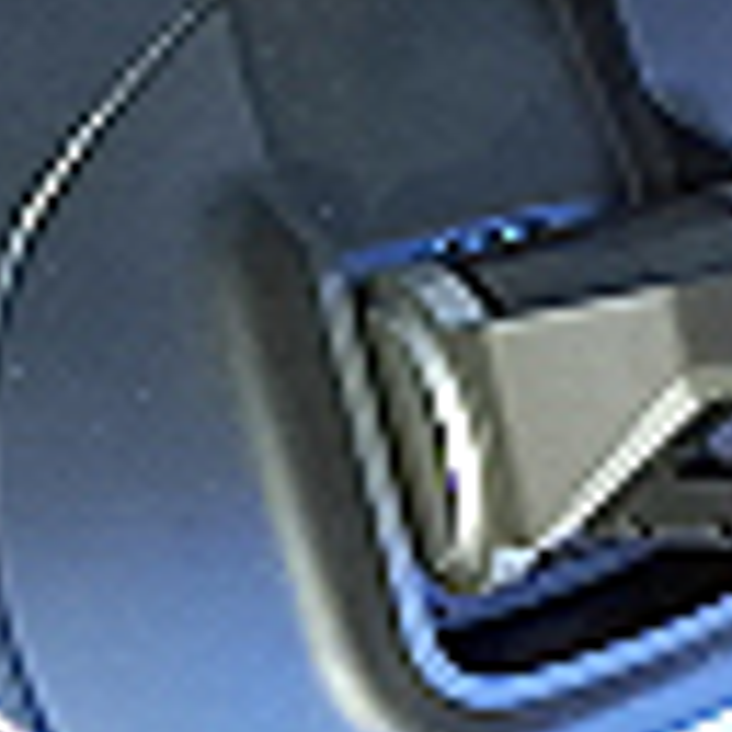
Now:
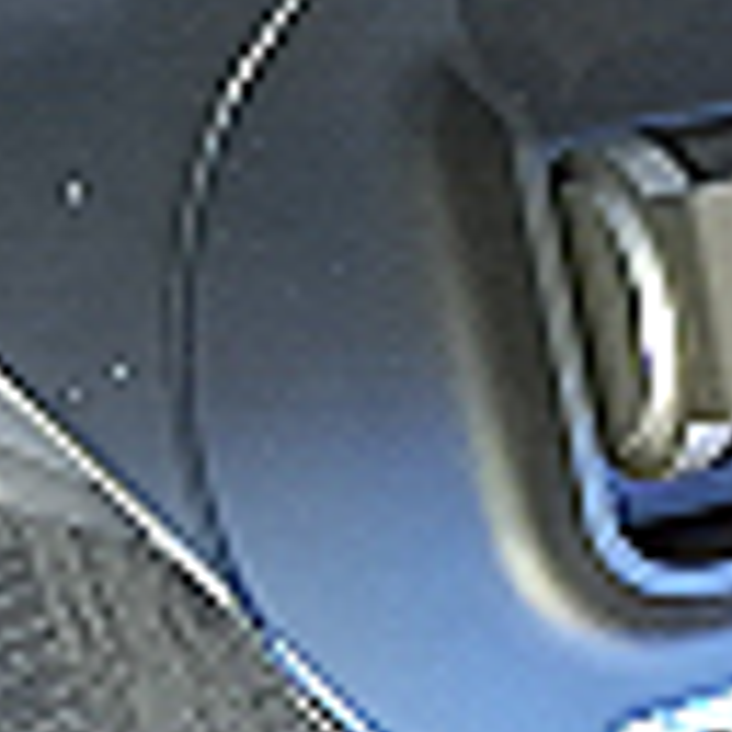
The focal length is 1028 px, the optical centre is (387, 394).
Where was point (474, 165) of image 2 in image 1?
[279, 290]
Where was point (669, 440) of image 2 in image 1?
[480, 559]
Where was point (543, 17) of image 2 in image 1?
[343, 135]
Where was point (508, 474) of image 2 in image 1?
[326, 597]
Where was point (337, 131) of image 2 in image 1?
[138, 258]
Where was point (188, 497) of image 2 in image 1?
out of view
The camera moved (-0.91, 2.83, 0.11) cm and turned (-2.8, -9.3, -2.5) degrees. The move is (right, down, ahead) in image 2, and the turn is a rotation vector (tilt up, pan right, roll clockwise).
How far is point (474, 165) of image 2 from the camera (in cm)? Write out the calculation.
Same point in image 1: (279, 290)
Lens distortion: small
Without the rotation = (279, 290) rotated by (2.8, 9.3, 2.5) degrees = (452, 238)
Parallax in y = 238 − 165 = 73 px
Pixels from centre = 238 − 394 = -156 px
Depth = (focal length × move down − pixels from centre × move ahead) ÷ parallax = (1028 × 2.83 − (-156) × 0.11) ÷ 73 = (2909.24 − (-17.16)) ÷ 73 = 2926.4 ÷ 73 = 40.1 cm
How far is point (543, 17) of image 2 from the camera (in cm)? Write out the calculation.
Same point in image 1: (343, 135)
Lens distortion: small
Without the rotation = (343, 135) rotated by (2.8, 9.3, 2.5) degrees = (524, 81)
Parallax in y = 81 − 17 = 64 px
Pixels from centre = 81 − 394 = -313 px
Depth = (focal length × move down − pixels from centre × move ahead) ÷ parallax = (1028 × 2.83 − (-313) × 0.11) ÷ 64 = (2909.24 − (-34.43)) ÷ 64 = 2943.67 ÷ 64 = 46.0 cm
